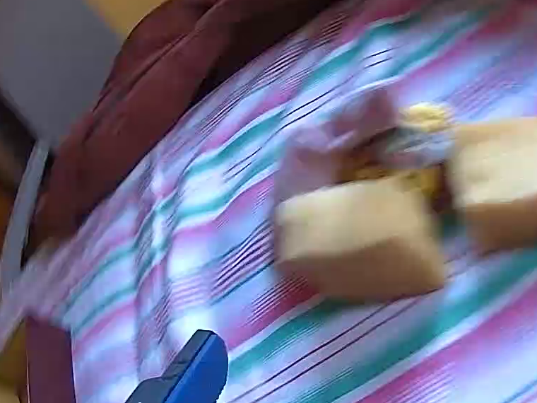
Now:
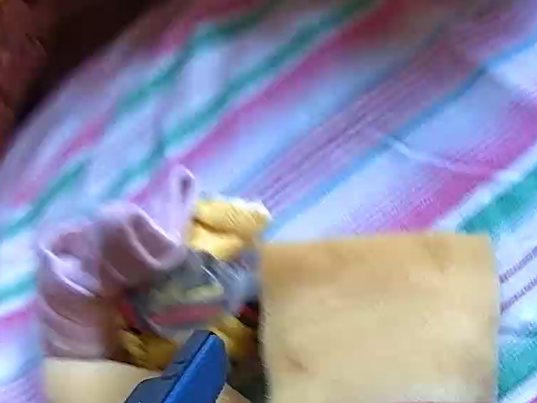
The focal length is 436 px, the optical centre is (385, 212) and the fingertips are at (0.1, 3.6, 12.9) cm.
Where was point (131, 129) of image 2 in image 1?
[322, 90]
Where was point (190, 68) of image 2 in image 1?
[367, 50]
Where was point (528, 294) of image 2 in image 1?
out of view
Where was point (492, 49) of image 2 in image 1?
out of view
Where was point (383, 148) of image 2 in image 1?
[512, 91]
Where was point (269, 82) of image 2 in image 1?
[431, 57]
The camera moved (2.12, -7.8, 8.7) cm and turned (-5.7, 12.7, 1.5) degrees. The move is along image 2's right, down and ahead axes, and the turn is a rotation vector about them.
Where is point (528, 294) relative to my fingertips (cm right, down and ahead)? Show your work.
Same point in image 1: out of view, so can't triangulate
Depth ~ 13.8 cm
Right of the camera ~ 4.8 cm
Down from the camera ~ 2.7 cm
Offset = (right, down, depth) - fingertips = (4.8, 2.7, 13.8) - (0.1, 3.6, 12.9) = (4.7, -0.9, 0.9) cm
Between the fingers? maybe
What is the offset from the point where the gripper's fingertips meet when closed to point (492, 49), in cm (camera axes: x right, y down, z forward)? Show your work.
Same point in image 1: out of view, so can't triangulate
Depth ~ 17.8 cm
Right of the camera ~ 4.7 cm
Down from the camera ~ -7.1 cm
Offset = (right, down, depth) - fingertips = (4.7, -7.1, 17.8) - (0.1, 3.6, 12.9) = (4.6, -10.7, 4.9) cm
Between the fingers? no
